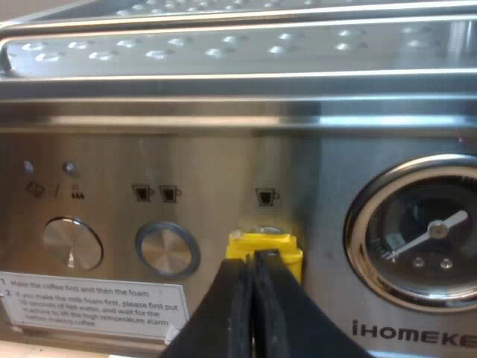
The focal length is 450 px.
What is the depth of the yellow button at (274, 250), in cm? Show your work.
Real size ≈ 2.0 cm
Edge pixels: (229, 236), (302, 260)
Size in the image = sqrt((302 - 229)^2 + (260 - 236)^2) = 77 px
Depth = focal length * real size / size in the image = 450 * 2.0 / 77 = 11.7 cm
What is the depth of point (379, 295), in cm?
12.6
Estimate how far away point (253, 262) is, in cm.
11.6
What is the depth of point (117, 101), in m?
0.114
